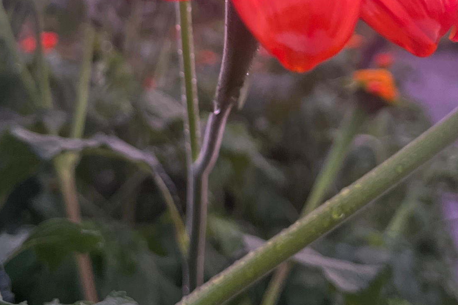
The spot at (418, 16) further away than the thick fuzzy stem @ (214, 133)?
no

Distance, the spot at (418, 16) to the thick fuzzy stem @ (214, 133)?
1.8 in

